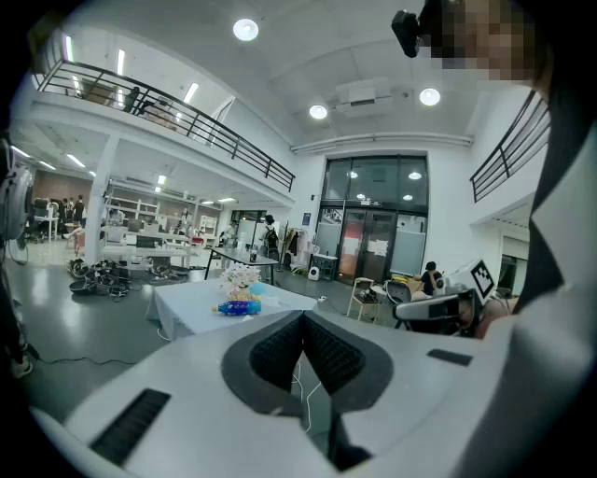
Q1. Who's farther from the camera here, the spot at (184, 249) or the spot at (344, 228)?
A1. The spot at (344, 228)

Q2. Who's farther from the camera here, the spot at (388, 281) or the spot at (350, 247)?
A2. The spot at (350, 247)

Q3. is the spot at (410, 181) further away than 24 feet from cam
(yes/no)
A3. No

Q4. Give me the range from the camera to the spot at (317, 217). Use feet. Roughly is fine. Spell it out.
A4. Seventeen feet

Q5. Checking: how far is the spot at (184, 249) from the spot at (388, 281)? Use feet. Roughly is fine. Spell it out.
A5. Fourteen feet

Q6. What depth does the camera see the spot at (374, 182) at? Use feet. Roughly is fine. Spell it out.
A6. Fourteen feet

